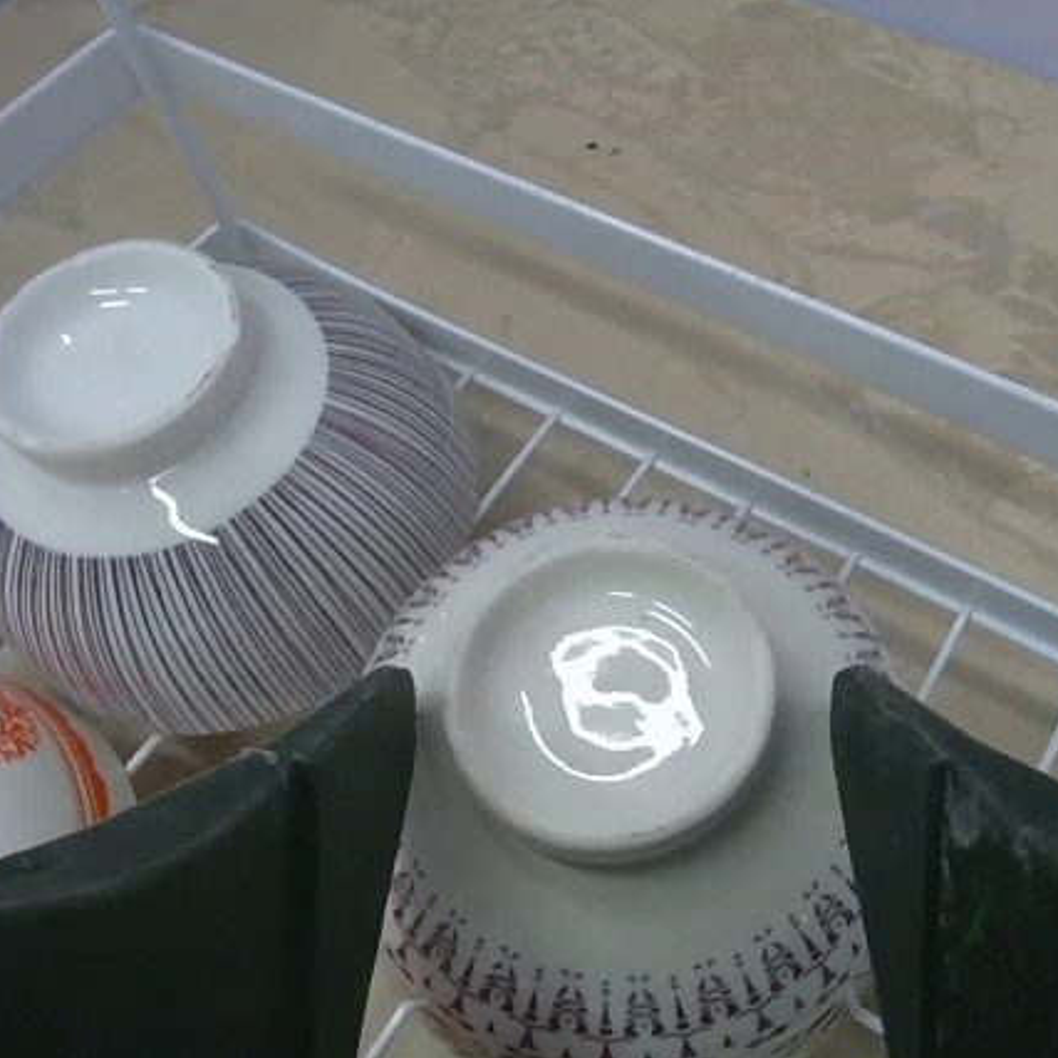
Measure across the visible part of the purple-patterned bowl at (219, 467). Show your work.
Physical size ≈ 9.5 cm
Edges: (163, 733), (261, 270)
Size in the image = √((261 − 163)² + (733 − 270)²) = 473 px
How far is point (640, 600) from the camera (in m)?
0.140
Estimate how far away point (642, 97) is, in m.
0.347
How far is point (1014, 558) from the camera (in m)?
0.260
